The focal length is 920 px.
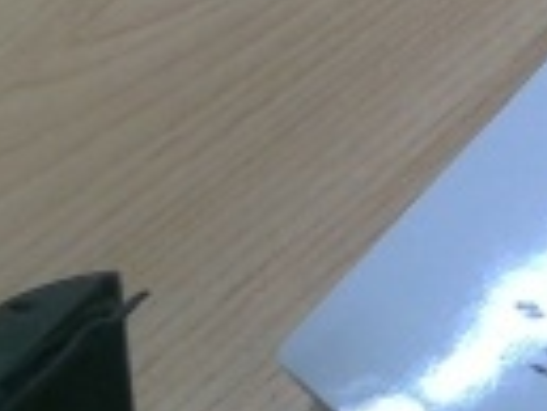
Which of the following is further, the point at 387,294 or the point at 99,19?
the point at 99,19

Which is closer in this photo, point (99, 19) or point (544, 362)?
point (544, 362)

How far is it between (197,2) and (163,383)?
0.07 metres

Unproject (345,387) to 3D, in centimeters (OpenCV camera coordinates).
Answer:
(0.9, 2.3, 11.5)

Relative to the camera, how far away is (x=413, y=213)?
0.405 feet

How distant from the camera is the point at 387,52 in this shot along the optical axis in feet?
0.52

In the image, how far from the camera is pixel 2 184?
6.60 inches

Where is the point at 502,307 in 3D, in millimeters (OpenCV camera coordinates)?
(29, 13, 114)

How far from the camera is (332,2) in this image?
165 millimetres

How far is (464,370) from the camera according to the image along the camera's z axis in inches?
4.42

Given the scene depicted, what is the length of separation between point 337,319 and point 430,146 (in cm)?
4.1

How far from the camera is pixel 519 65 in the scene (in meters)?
0.15

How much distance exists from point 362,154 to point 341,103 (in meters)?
0.01

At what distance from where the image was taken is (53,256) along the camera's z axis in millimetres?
159

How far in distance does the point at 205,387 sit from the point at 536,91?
66mm

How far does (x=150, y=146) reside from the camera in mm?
163

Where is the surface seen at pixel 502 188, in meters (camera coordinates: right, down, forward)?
(0.031, -0.002, 0.121)

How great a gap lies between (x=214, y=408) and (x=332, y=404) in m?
0.03

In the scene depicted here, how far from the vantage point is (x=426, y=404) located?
112 mm

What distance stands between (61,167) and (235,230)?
35 millimetres
